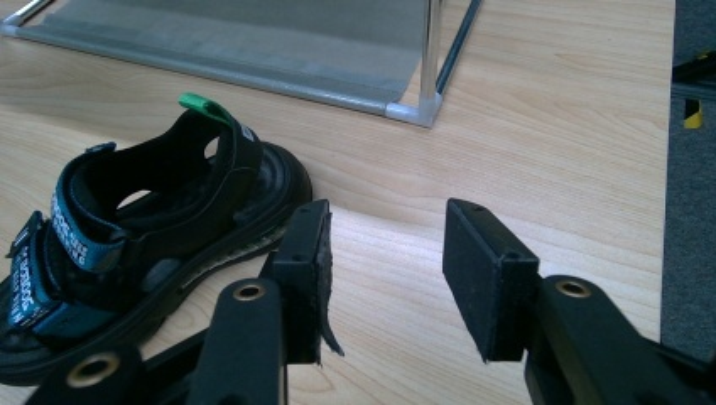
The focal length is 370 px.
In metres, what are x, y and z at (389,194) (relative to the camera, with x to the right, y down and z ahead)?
(0.021, -0.005, 0.243)

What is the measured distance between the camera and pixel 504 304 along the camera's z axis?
0.073 m

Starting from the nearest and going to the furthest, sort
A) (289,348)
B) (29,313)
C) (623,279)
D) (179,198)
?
1. (289,348)
2. (29,313)
3. (623,279)
4. (179,198)

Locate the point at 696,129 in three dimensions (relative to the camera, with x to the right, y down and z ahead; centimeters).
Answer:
(93.6, -20.2, 100.7)

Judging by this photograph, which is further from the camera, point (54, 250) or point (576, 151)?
point (576, 151)

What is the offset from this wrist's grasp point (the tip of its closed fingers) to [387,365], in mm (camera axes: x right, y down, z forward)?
(7, 78, 77)

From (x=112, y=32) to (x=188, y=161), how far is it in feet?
0.900

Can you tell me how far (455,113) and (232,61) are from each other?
0.677ft

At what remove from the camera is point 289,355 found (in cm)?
7.7

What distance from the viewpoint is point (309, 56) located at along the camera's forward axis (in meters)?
0.324

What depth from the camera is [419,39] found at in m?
0.319

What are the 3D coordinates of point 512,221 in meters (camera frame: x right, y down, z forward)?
(0.094, 0.012, 0.223)

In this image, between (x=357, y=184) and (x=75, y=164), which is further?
(x=357, y=184)

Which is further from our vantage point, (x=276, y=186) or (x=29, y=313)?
(x=276, y=186)

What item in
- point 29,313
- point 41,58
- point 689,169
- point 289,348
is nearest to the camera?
point 289,348

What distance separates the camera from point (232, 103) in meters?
0.306

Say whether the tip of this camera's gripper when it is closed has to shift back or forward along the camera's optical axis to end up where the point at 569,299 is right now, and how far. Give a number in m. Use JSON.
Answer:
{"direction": "back", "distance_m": 0.047}

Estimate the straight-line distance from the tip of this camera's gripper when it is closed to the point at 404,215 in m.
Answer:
0.123

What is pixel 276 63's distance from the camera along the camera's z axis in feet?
1.065

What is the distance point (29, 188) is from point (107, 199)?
0.149m

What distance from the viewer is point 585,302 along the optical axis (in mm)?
65

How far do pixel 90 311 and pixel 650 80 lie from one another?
38.7cm

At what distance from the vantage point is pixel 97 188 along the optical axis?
174mm

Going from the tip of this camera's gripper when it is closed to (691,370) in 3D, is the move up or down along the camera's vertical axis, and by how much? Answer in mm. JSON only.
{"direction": "down", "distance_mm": 21}

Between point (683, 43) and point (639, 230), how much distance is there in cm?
141.1

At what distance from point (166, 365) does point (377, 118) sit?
23.9cm

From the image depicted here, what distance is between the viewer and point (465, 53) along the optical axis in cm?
30.6
